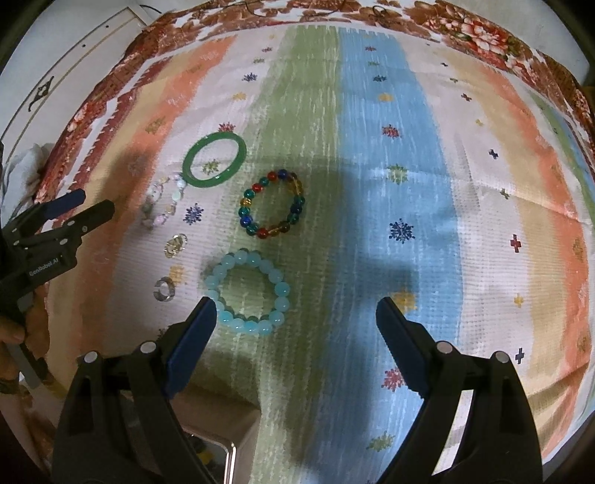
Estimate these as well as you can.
The striped cloth at (x=372, y=149) has a depth from the camera of 20.9cm.
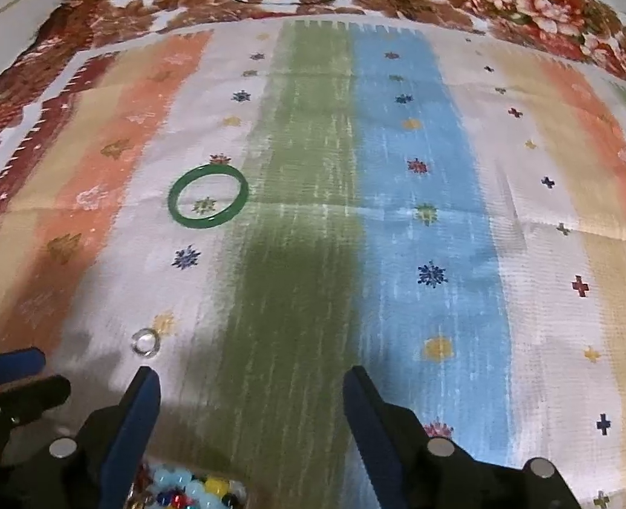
The striped cloth at (x=435, y=195) has a depth from the camera of 31.5cm.
